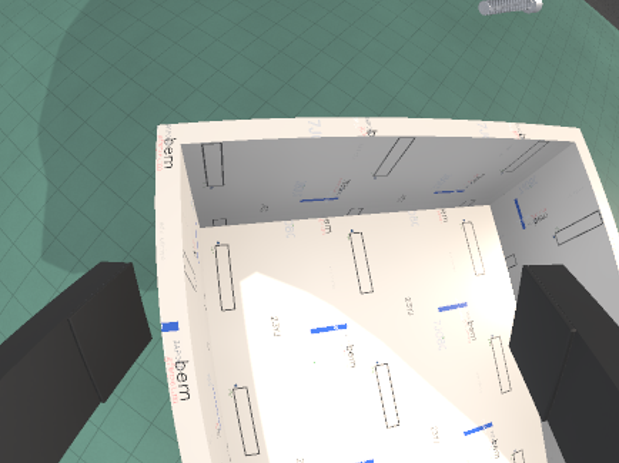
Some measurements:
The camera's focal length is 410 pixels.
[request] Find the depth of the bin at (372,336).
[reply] about 14.4 cm
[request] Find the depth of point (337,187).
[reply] about 13.0 cm
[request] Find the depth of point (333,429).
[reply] about 13.0 cm
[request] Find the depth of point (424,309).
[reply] about 15.0 cm
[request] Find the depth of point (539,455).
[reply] about 13.5 cm
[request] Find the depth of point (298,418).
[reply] about 13.0 cm
